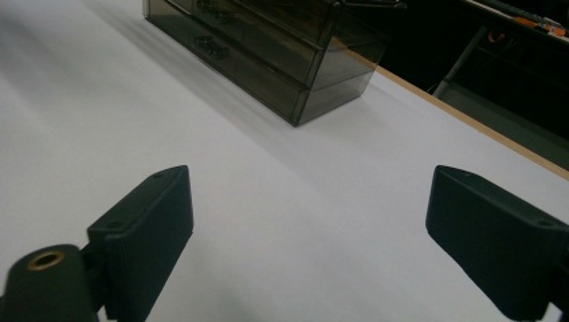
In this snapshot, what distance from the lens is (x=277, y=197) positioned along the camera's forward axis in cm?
18.5

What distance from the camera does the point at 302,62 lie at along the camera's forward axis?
22.5 cm

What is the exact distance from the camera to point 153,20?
0.324m

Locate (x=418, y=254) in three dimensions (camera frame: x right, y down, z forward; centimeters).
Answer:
(8.5, 5.9, 18.4)

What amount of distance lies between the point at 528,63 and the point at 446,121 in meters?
1.409

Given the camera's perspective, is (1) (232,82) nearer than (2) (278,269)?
No

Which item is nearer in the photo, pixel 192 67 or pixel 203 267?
pixel 203 267

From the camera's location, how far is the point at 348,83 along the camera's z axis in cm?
28.4

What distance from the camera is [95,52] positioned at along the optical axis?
250 millimetres

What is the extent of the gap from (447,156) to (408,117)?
6.7 centimetres

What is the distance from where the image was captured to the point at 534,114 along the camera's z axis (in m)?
1.403

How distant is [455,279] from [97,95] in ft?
0.884

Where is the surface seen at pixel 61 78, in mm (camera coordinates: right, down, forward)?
(-163, -60, 211)

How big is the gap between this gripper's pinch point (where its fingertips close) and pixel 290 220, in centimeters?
6.9

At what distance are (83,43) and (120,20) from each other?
7.3 cm

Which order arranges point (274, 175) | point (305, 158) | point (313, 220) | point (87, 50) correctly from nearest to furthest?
1. point (313, 220)
2. point (274, 175)
3. point (305, 158)
4. point (87, 50)

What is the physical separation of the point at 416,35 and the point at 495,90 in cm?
48.3

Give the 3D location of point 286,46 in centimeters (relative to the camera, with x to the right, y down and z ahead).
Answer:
(0.2, -9.0, 22.9)

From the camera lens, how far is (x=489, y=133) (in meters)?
0.409

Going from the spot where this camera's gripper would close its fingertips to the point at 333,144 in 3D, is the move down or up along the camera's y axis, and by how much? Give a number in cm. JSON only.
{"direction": "up", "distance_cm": 2.1}

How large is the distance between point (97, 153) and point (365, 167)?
18.9cm

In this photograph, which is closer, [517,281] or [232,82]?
[517,281]

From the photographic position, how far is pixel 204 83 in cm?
26.4

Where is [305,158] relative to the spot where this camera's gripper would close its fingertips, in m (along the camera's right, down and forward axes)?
(0.007, -0.008, 0.111)

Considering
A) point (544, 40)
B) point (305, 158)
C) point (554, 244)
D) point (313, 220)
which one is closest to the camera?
point (554, 244)

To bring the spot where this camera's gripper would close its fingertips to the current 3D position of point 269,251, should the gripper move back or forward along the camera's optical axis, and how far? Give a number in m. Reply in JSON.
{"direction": "forward", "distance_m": 0.042}

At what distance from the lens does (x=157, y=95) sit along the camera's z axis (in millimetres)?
229
